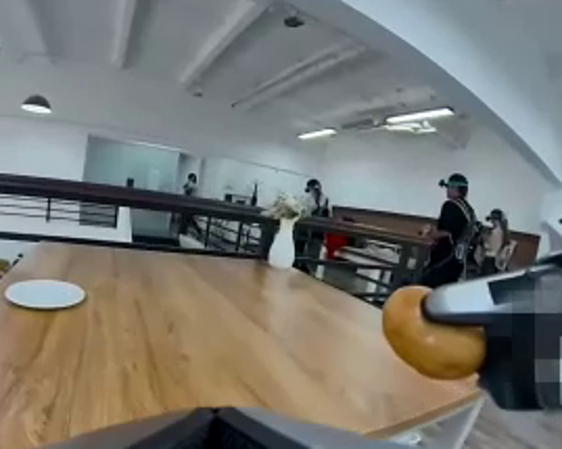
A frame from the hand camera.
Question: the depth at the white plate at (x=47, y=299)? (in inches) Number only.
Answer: 18.4

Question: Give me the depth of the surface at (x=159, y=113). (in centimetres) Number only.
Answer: 607.2

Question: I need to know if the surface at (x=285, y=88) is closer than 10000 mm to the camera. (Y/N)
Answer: Y.

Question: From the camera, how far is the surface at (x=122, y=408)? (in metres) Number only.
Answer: 0.283

